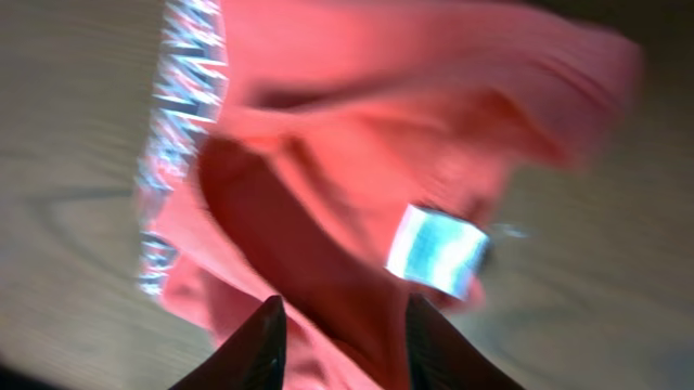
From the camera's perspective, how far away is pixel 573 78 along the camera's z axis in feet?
0.540

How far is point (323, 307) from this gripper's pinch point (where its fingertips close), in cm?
11.9

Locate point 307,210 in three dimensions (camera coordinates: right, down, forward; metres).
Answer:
(-0.022, 0.010, 0.210)

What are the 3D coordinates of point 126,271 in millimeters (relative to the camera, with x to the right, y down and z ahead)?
(-163, 58, 262)

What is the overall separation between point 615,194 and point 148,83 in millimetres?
277

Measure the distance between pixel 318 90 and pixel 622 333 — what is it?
0.701 ft

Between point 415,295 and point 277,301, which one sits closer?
point 277,301

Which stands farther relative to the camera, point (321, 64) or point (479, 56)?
point (321, 64)

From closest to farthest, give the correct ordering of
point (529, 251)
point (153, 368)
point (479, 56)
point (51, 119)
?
point (479, 56) < point (529, 251) < point (51, 119) < point (153, 368)

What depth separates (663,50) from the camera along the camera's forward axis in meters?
0.161

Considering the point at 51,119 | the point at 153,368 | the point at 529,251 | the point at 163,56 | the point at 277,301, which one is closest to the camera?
the point at 277,301

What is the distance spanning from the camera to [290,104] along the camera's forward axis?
0.660 ft

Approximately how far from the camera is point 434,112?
0.177m

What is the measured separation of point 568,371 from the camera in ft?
0.660

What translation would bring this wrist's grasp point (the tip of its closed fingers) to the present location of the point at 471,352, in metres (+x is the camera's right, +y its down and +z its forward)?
(0.024, -0.006, -0.031)

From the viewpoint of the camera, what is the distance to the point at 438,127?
7.01 inches

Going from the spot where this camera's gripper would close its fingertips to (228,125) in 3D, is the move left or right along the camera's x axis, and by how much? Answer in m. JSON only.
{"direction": "left", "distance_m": 0.070}

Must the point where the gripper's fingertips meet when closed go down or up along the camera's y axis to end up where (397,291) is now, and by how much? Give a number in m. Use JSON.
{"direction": "down", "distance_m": 0.024}

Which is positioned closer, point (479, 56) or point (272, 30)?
point (479, 56)

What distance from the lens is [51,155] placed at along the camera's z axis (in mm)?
255

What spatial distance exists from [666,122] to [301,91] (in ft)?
0.597

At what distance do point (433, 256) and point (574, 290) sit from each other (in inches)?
3.12

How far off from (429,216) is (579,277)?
0.088m

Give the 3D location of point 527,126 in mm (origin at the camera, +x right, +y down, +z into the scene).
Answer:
(88, -32, 168)

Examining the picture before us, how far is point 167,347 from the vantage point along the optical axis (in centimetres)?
26.8

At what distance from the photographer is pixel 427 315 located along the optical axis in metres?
0.080

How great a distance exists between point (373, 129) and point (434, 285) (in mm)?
95
